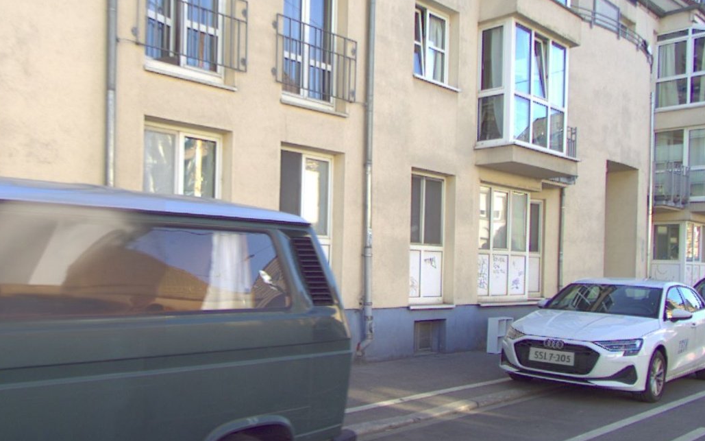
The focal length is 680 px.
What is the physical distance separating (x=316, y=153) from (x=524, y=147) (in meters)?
4.41

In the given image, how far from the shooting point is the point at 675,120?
22870mm

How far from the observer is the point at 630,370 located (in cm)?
847

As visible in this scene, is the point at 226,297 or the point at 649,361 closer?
the point at 226,297

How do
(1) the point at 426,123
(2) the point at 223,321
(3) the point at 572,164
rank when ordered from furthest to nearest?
(3) the point at 572,164, (1) the point at 426,123, (2) the point at 223,321

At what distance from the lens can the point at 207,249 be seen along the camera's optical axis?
148 inches

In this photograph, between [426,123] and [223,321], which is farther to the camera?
[426,123]

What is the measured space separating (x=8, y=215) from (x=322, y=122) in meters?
7.12

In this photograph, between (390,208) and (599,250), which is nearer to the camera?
(390,208)

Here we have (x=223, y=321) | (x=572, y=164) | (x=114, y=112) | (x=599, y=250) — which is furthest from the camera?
(x=599, y=250)

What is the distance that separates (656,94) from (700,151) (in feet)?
10.0

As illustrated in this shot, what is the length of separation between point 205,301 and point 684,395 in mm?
7370

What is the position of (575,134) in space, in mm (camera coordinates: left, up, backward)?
(-4955, 1864, -16916)

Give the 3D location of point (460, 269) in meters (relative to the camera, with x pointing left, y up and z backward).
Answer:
(-1.82, -0.82, -12.36)

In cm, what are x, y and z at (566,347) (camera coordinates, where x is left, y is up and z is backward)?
(-250, -148, -869)

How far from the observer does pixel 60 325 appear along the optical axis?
270 centimetres

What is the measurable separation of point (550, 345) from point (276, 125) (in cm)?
433

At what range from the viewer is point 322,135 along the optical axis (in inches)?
378

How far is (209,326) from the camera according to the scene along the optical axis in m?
3.29

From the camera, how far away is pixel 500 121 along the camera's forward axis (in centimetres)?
1302

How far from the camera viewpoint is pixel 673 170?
21165 millimetres

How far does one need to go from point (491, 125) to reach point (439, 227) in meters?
2.13

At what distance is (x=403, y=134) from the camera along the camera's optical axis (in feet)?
36.5
